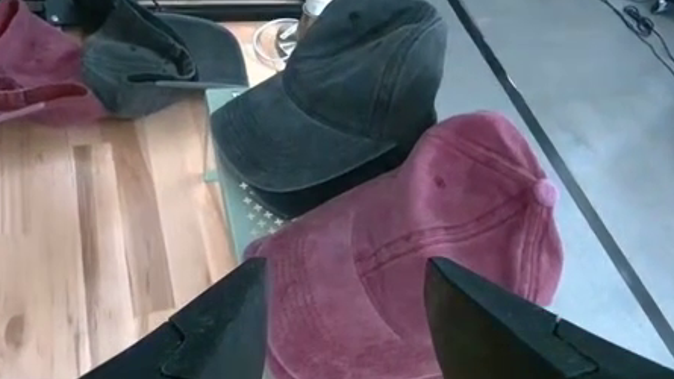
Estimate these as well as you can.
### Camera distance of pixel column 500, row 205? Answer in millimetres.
Roughly 301mm from the viewpoint.

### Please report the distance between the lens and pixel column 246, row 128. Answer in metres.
Roughly 0.418m.

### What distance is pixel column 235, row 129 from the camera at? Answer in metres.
About 0.420m from the camera.

